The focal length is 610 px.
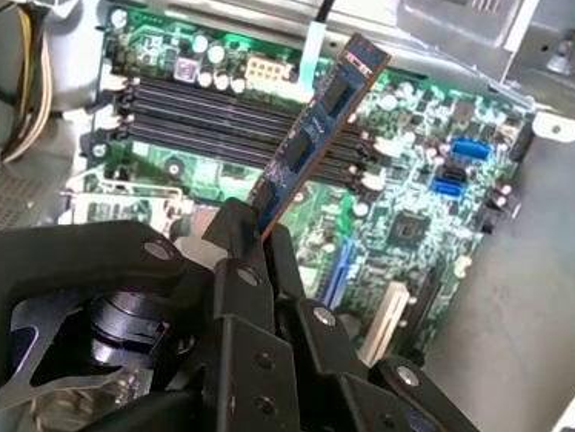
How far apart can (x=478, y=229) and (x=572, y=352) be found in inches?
4.13

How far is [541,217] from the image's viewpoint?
344mm

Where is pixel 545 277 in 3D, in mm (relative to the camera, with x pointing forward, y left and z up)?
(330, -134, -33)

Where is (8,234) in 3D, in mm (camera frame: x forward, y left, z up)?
(90, 43, -3)

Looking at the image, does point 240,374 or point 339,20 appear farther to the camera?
point 339,20

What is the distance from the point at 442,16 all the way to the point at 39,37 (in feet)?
0.650

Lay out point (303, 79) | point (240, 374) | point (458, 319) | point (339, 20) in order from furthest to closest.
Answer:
point (458, 319) > point (339, 20) > point (303, 79) > point (240, 374)

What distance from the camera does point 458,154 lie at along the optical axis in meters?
0.360

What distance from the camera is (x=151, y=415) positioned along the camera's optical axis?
0.078 m

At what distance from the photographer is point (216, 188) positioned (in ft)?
1.175

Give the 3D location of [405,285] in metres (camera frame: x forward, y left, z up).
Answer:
(0.398, -0.075, -0.045)

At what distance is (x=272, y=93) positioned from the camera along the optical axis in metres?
0.333

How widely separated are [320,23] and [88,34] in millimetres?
123

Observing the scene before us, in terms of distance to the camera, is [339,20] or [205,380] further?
[339,20]

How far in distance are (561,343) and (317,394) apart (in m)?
0.243

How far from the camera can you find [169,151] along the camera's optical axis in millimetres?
345

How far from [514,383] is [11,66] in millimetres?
322

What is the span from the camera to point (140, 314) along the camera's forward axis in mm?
106

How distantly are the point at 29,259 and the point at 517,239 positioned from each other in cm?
32.1

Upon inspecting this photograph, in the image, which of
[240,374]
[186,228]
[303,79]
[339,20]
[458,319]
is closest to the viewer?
[240,374]

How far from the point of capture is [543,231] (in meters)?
0.340

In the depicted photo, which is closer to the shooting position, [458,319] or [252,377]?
[252,377]

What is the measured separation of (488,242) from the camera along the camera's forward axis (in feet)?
1.275
